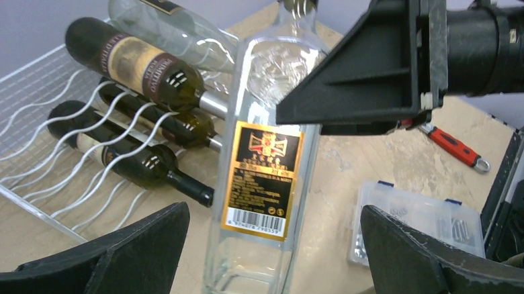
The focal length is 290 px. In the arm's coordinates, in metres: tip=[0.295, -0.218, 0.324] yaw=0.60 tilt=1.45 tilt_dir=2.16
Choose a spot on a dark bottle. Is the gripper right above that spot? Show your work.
Dark bottle: at (105, 50)
Spot straight below the gripper: (271, 240)
Error right in the picture ~ -0.239 m
Error up in the picture ~ 0.292 m
Picture right, in the arm's axes = (cos(yaw), sin(yaw)) = (cos(0.60), sin(0.60)) = (0.825, 0.565)
Picture up, in the arm's axes = (-sin(yaw), cos(yaw)) = (-0.565, 0.825)
Move = error right * picture right + error up * picture up = -0.239 * (0.825, 0.565) + 0.292 * (-0.565, 0.825) = (-0.362, 0.106) m
New position = tip + move = (0.295, -0.218) + (-0.362, 0.106) = (-0.067, -0.112) m
Distance to move = sqrt((-0.362)**2 + 0.106**2) = 0.377 m
Lined up (within 0.02 m)? 0.377 >= 0.02, so no
